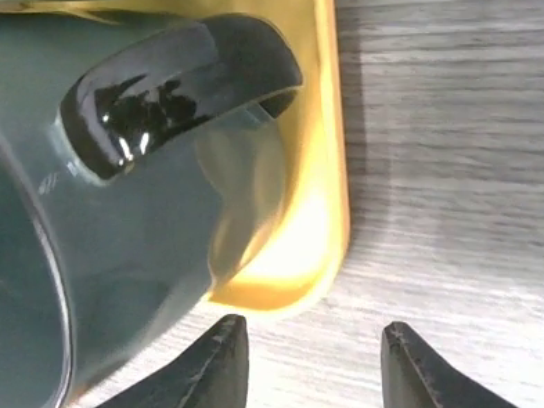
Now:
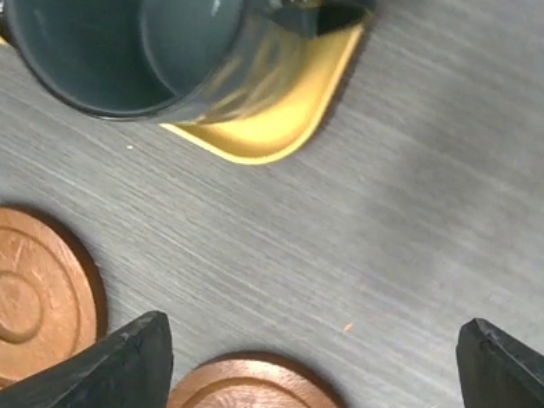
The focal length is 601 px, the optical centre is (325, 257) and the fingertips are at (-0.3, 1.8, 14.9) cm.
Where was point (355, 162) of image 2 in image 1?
[427, 250]
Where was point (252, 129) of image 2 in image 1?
[278, 261]
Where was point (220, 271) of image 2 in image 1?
out of view
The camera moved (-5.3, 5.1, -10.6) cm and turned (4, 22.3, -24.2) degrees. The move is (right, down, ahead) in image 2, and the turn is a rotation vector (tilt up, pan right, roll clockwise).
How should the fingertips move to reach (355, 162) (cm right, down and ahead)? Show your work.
Same point in image 1: (427, 250)
Lens distortion: small
Without the rotation = (427, 250) rotated by (-4, -22.3, 24.2) degrees = (182, 285)
Parallax in x = 182 - 355 = -173 px
Pixels from centre = 182 - 325 = -143 px
Depth = (focal length * move right - pixels from centre * move ahead) / parallax = (601 * (-5.3) - (-143) * (-10.6)) / (-173) = (-3185.3 - 1515.8) / (-173) = -4701.1 / (-173) = 27.2 cm
Right of the camera = (x - centre x) * depth / focal length = (355 - 325) * 27.2 / 601 = 1.4 cm
Down from the camera = (y - centre y) * depth / focal length = (162 - 257) * 27.2 / 601 = -4.3 cm
Offset = (right, down, depth) - fingertips = (1.4, -4.3, 27.2) - (-0.3, 1.8, 14.9) = (1.7, -6.1, 12.3) cm
Is that point where the fingertips would close? no
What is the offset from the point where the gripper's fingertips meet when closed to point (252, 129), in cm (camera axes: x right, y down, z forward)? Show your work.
Same point in image 1: (278, 261)
Lens distortion: small
Without the rotation = (278, 261) rotated by (-4, -22.3, 24.2) degrees = (23, 230)
Parallax in x = 23 - 252 = -229 px
Pixels from centre = 23 - 325 = -302 px
Depth = (focal length * move right - pixels from centre * move ahead) / parallax = (601 * (-5.3) - (-302) * (-10.6)) / (-229) = (-3185.3 - 3201.2) / (-229) = -6386.5 / (-229) = 27.9 cm
Right of the camera = (x - centre x) * depth / focal length = (252 - 325) * 27.9 / 601 = -3.4 cm
Down from the camera = (y - centre y) * depth / focal length = (129 - 257) * 27.9 / 601 = -5.9 cm
Offset = (right, down, depth) - fingertips = (-3.4, -5.9, 27.9) - (-0.3, 1.8, 14.9) = (-3.1, -7.7, 13.0) cm
Is that point where the fingertips would close? no
